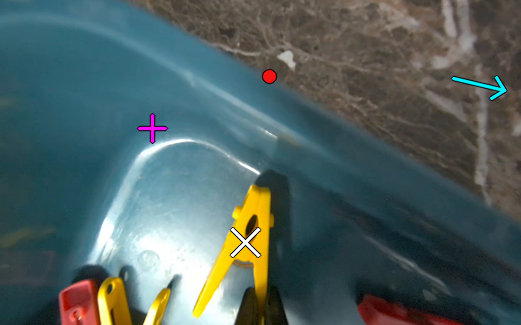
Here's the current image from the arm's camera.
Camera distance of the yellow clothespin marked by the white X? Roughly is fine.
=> 83 millimetres.
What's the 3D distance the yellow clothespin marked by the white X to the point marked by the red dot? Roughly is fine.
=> 68 millimetres.
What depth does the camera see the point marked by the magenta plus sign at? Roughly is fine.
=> 96 millimetres.
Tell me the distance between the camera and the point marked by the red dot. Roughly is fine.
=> 97 millimetres.
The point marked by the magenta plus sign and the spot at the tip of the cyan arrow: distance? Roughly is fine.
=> 148 millimetres.
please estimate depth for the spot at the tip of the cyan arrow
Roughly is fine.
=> 89 millimetres.
